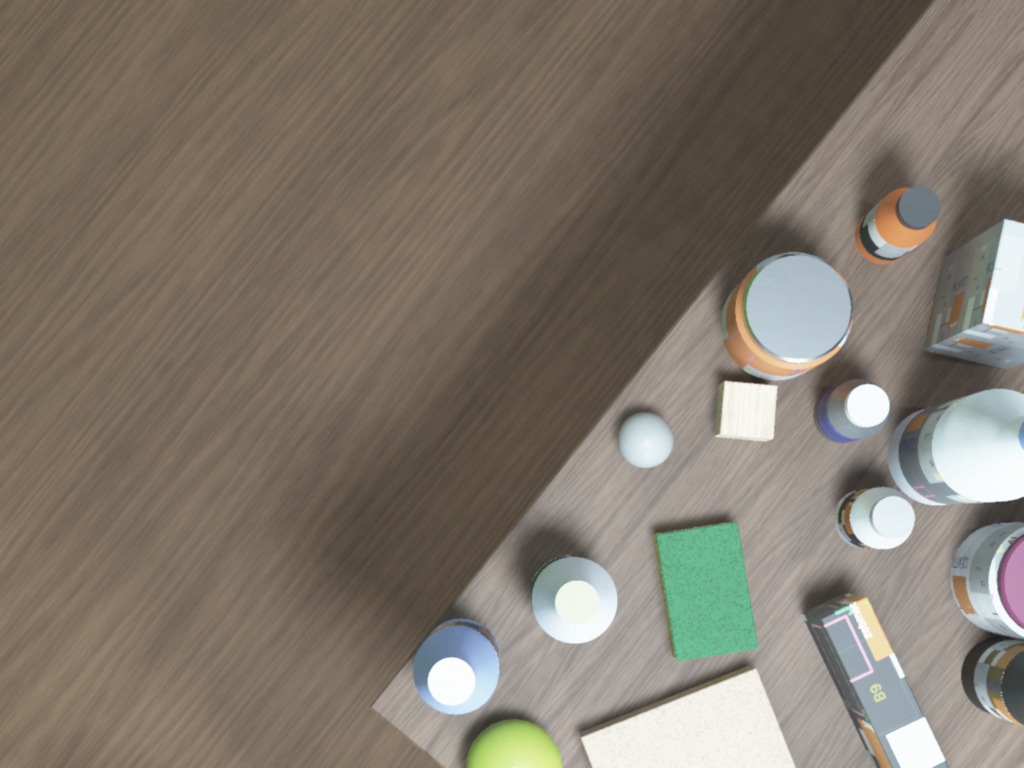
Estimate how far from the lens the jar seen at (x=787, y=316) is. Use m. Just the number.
1.31
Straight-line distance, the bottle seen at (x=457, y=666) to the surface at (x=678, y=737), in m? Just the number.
0.26
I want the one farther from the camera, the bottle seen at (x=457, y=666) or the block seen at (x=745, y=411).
block
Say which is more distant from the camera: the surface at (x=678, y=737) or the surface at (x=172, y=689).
surface at (x=172, y=689)
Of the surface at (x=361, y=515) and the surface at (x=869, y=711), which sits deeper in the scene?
surface at (x=361, y=515)
